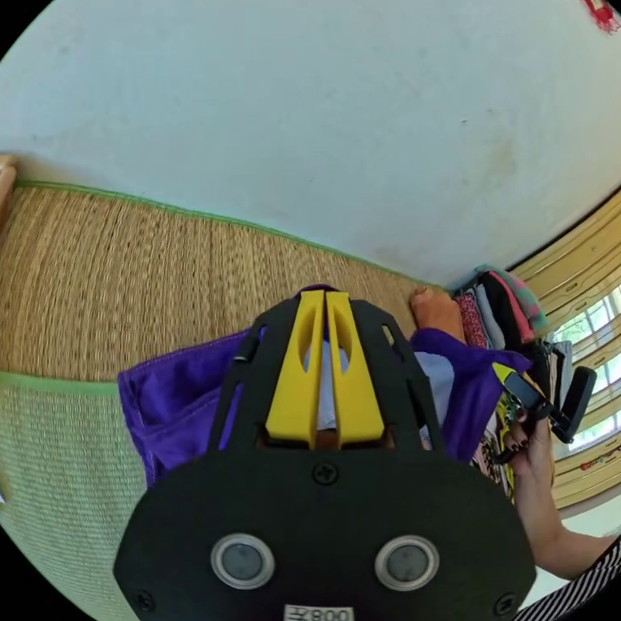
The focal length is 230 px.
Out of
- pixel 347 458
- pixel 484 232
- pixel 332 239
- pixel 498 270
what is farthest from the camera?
pixel 498 270

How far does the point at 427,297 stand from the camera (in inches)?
31.35

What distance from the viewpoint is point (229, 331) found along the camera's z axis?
0.336m

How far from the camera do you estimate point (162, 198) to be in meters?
0.333

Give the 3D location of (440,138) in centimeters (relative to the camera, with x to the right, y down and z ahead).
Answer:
(28.4, -38.0, 36.6)

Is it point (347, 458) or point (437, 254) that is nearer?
point (347, 458)

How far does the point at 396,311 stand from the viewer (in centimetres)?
70.8

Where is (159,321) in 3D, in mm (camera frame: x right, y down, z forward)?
(-205, 16, 274)

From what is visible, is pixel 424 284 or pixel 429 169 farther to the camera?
pixel 424 284

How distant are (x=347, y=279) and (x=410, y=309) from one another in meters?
0.342

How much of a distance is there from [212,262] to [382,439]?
1.229 feet

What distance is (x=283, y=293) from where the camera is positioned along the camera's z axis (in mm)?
432

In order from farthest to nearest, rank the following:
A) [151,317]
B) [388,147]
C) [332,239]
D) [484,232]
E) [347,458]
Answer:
[484,232]
[332,239]
[388,147]
[151,317]
[347,458]

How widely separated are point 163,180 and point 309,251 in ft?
1.146

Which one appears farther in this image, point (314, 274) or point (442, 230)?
point (442, 230)

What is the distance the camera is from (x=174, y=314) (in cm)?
29.1

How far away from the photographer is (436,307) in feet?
2.614

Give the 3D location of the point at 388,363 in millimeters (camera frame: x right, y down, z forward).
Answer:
(29, 20, 82)

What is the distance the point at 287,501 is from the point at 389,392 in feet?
0.155

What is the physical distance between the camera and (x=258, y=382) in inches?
3.07

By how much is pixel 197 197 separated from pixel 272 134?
0.174 meters

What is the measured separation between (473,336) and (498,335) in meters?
0.155

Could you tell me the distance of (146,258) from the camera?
289 millimetres
